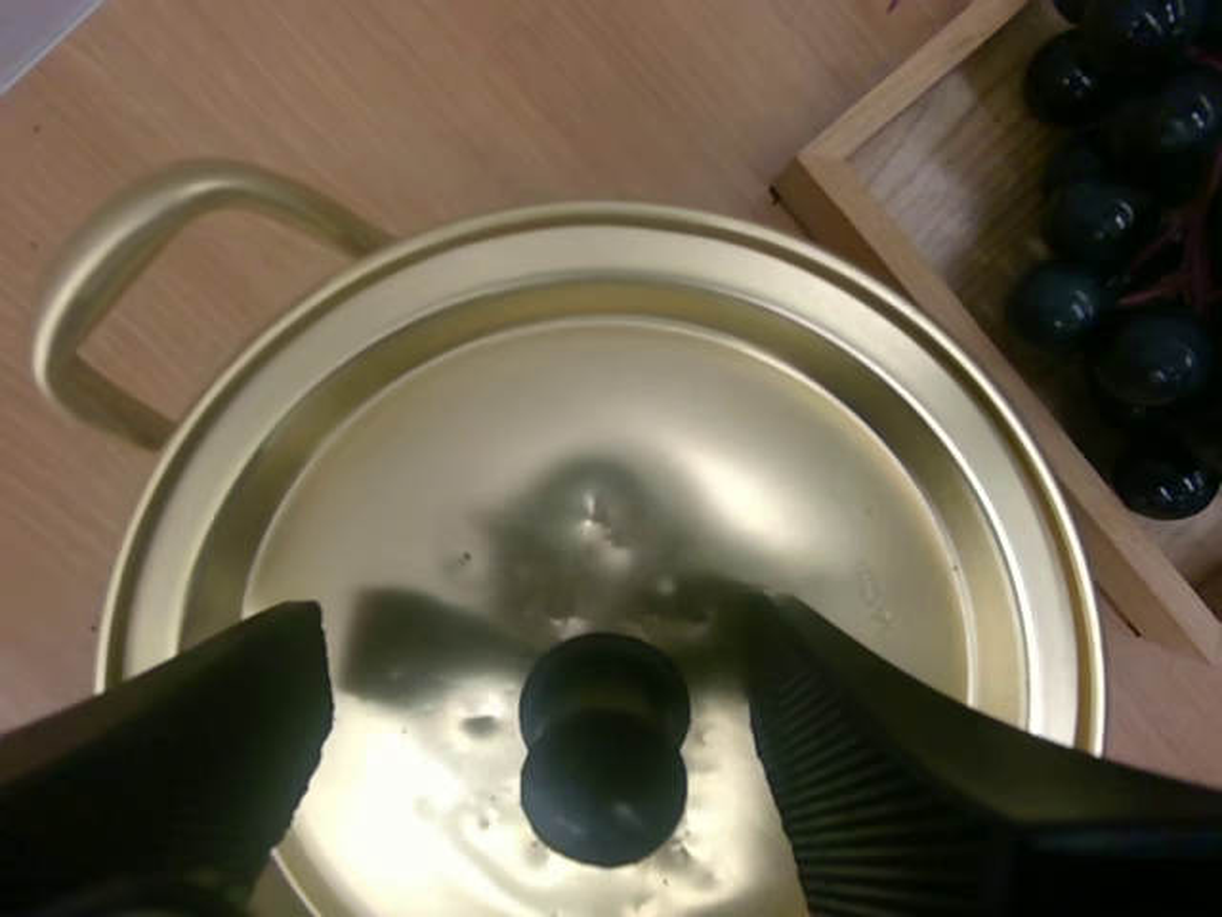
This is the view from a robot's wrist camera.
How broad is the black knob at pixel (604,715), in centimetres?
roughly 2.0 centimetres
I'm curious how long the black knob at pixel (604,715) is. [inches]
1.4 inches or so.
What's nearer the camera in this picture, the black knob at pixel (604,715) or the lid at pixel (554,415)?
That's the black knob.
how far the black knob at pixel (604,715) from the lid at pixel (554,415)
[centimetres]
It's about 5.1 centimetres.
